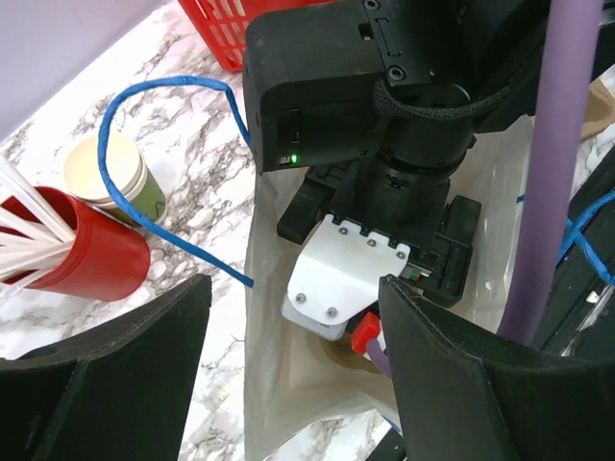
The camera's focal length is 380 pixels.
(1) Where along the depth axis is the lidless paper cup at pixel (85, 165), counting from the camera? [centimeters]
Solution: Maybe 42.6 cm.
(2) Give me the depth of pixel (397, 443). [centimeters]
Solution: That's 44.2 cm.
(3) How far off is pixel (68, 411) from whoever took this picture? [centimeters]
Solution: About 6.3 cm from the camera.
(4) distance camera pixel (321, 206)
[centimeters]
Solution: It's about 28.0 cm away.
(5) What's the spatial distance between pixel (438, 80) and the lidless paper cup at pixel (85, 165)? [centimeters]
Solution: 41.6 cm or so.
